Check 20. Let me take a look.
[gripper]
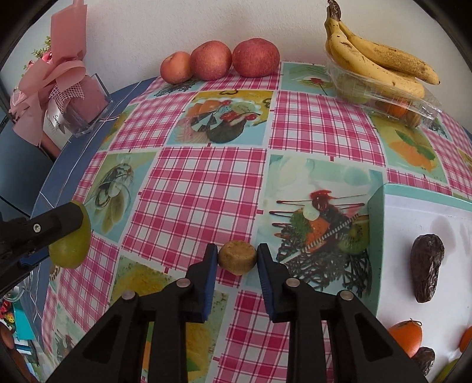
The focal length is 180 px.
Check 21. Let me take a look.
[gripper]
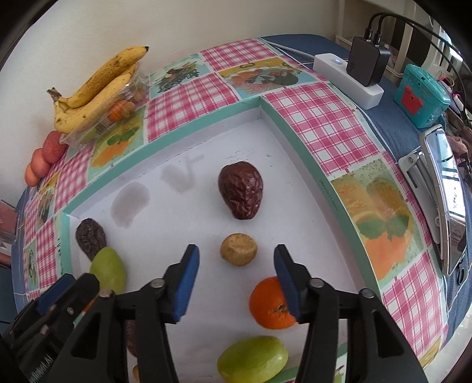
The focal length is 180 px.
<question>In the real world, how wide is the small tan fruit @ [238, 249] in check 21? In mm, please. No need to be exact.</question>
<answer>25 mm.</answer>
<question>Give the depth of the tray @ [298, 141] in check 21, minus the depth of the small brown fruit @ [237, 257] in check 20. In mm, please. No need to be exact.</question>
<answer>25 mm.</answer>
